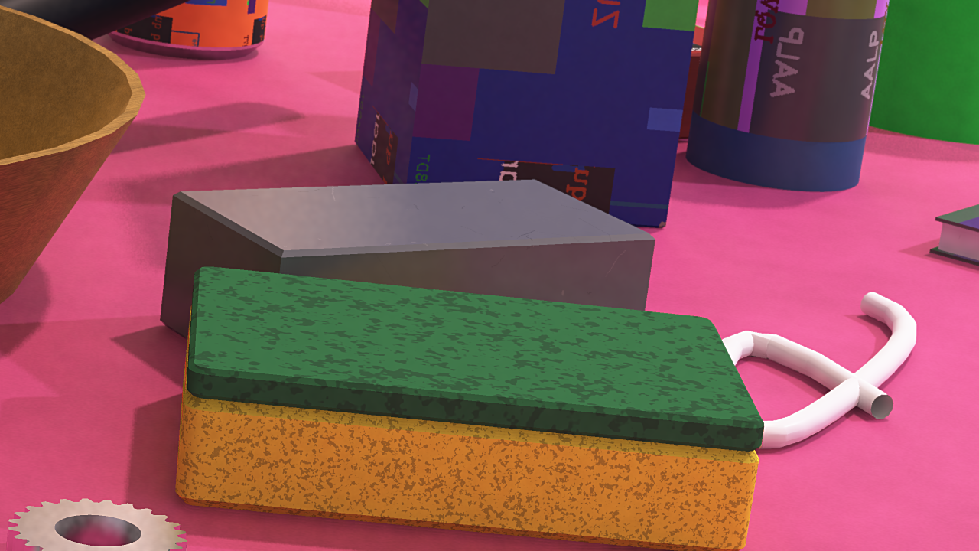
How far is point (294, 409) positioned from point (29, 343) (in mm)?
108

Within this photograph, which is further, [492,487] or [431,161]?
[431,161]

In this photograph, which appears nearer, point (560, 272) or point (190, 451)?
point (190, 451)

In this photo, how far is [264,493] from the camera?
563 mm

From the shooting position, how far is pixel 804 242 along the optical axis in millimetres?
822

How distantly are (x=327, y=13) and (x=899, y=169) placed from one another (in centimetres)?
23.0

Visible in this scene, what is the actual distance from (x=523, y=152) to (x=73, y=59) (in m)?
0.130

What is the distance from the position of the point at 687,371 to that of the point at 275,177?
0.812 feet

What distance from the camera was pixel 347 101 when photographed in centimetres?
92.0

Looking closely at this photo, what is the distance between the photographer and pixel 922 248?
2.734ft

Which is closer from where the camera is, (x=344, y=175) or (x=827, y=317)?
(x=827, y=317)

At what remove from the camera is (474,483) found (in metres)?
0.566

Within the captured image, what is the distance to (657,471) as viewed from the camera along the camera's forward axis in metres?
0.568

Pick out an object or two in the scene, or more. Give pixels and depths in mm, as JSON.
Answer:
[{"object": "sponge", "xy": [464, 412], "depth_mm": 562}]

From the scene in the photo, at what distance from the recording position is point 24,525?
52.4 centimetres

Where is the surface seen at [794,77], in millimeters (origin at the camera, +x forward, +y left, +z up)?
(872, -88, 57)

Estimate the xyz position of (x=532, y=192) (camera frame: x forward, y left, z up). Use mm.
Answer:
(705, -10, 19)

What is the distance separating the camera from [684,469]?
568 mm
